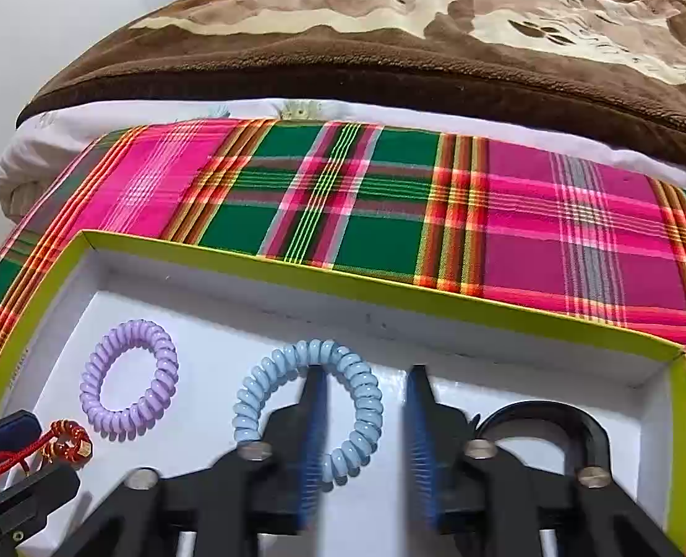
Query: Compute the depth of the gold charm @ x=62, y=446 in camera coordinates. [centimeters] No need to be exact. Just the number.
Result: 12
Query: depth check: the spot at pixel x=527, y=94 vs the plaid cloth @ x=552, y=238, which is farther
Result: spot at pixel x=527, y=94
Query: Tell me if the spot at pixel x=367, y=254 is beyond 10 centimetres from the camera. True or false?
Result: true
